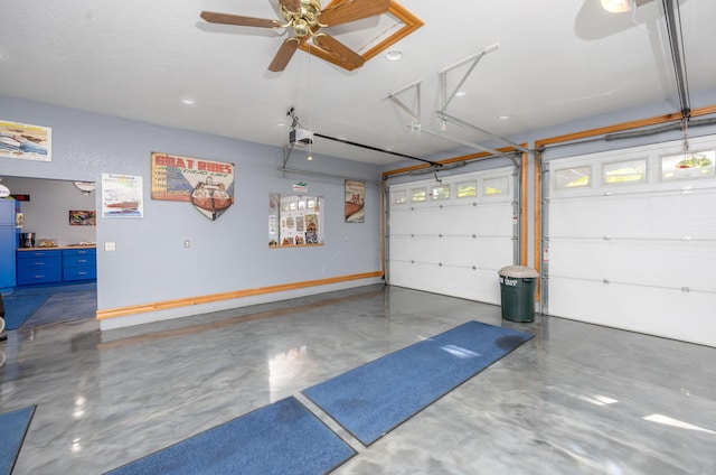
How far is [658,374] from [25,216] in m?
13.0

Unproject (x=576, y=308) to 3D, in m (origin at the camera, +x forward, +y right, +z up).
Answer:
(4.86, 3.53, -1.15)

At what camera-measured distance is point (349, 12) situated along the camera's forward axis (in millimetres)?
1981

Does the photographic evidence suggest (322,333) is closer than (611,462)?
No

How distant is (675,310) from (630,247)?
95 centimetres

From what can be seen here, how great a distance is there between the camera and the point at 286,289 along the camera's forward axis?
20.8ft

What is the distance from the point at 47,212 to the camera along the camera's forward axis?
27.2 ft

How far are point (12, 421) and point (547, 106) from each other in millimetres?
6577

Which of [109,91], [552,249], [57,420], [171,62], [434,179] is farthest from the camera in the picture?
[434,179]

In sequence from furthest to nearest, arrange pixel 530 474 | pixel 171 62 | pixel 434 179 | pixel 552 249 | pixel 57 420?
pixel 434 179 → pixel 552 249 → pixel 171 62 → pixel 57 420 → pixel 530 474

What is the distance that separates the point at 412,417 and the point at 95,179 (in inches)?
206

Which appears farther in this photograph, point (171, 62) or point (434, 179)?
point (434, 179)

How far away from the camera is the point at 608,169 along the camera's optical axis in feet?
15.0

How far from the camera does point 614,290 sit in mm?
4508

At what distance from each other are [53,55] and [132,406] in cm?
335

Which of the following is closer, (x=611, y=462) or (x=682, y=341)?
(x=611, y=462)

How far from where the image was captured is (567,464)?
1.90 metres

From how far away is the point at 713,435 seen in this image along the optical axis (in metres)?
2.15

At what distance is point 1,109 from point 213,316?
3825mm

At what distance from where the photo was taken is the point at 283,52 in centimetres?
237

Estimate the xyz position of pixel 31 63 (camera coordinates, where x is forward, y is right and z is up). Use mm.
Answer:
(3023, -3268, 1743)

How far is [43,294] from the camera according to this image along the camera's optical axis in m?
6.82

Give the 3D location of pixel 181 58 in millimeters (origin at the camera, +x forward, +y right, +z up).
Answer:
(2994, -1749, 1771)
